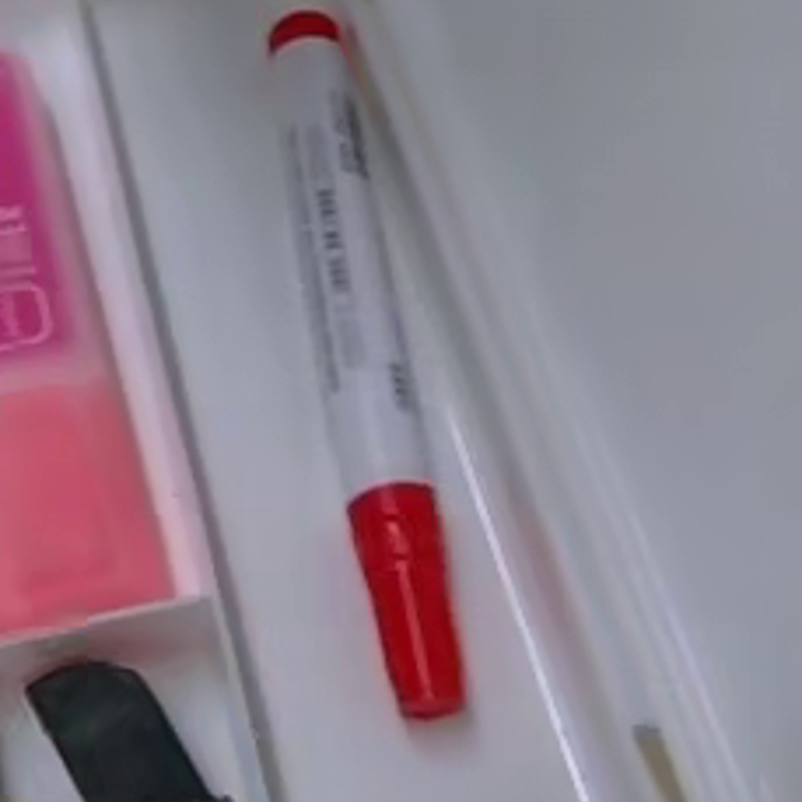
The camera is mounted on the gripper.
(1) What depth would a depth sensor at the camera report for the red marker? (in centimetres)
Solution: 20.7 cm.
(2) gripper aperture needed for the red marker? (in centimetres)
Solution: 1.4 cm.
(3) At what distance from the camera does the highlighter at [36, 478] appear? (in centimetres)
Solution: 19.9 cm.
